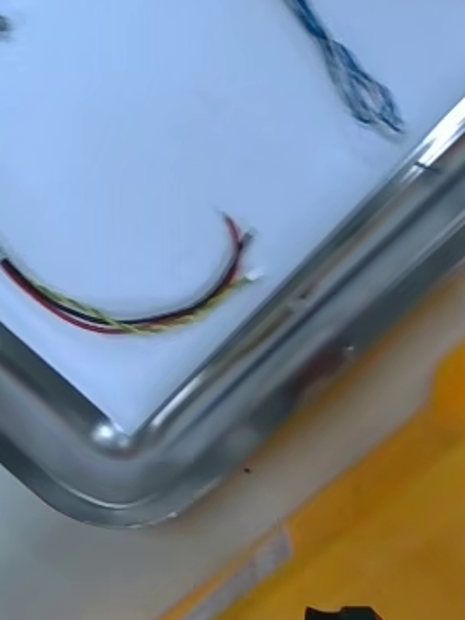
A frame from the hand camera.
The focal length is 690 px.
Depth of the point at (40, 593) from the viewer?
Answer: approximately 0.290 m
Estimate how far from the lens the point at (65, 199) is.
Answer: approximately 0.237 m
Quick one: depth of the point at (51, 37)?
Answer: approximately 0.221 m
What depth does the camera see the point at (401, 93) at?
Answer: approximately 0.222 m
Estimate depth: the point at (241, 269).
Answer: approximately 0.241 m
